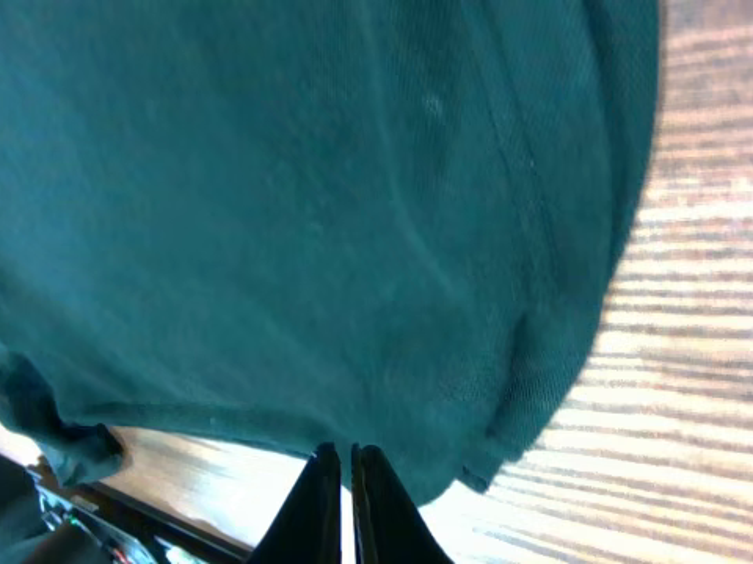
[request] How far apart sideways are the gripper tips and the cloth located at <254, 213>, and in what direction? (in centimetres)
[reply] 3.2 centimeters to the left
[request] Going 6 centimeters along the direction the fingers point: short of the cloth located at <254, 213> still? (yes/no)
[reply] yes
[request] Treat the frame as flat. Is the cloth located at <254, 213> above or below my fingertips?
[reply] above
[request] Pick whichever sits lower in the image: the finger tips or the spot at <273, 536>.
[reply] the spot at <273, 536>
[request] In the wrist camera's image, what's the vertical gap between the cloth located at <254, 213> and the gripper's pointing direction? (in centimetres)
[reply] 2.4 centimeters up
